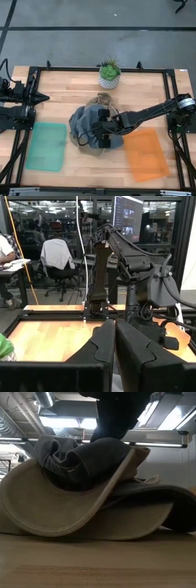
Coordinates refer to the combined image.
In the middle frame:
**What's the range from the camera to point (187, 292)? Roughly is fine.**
Approximately 367 cm

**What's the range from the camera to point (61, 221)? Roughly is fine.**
Approximately 348 cm

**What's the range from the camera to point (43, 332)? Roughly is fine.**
Approximately 76 cm

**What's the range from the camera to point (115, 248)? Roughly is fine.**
Approximately 48 cm

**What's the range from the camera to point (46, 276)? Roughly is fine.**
Approximately 371 cm

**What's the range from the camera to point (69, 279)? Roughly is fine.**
Approximately 342 cm

